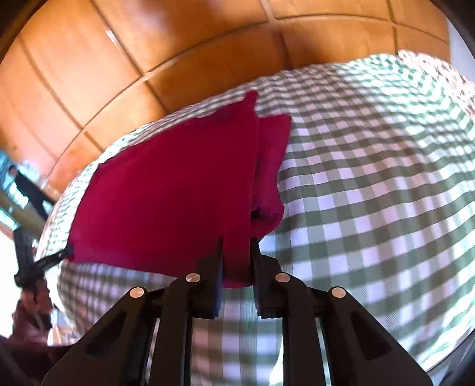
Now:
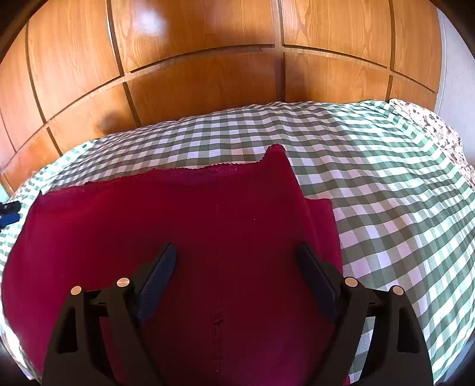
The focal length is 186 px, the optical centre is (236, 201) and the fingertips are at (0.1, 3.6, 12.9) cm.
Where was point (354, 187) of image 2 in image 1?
[339, 137]
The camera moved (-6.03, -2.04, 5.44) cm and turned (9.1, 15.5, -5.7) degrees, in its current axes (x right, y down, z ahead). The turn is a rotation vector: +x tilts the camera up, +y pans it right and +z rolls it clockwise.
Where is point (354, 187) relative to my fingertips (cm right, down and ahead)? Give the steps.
In image 1: (339, 137)
Lens distortion: significant, but it mostly cancels in the depth
Corrected for the turn = (339, 137) rotated by (-9.1, -15.5, 5.7) degrees = (282, 180)
Shift in x = 282 − 354 = -72 px
Pixels from centre = 282 − 236 = 46 px
Depth = (focal length × move right − pixels from centre × move ahead) / shift = (186 × (-6.03) − 46 × 5.44) / (-72) = (-1121.58 − 250.24) / (-72) = -1371.82 / (-72) = 19.1 cm
Right of the camera ≈ 14.2 cm
Down from the camera ≈ -1.6 cm
Offset = (right, down, depth) − fingertips = (14.2, -1.6, 19.1) − (0.1, 3.6, 12.9) = (14.1, -5.2, 6.2) cm
Is that point where the fingertips would close? no
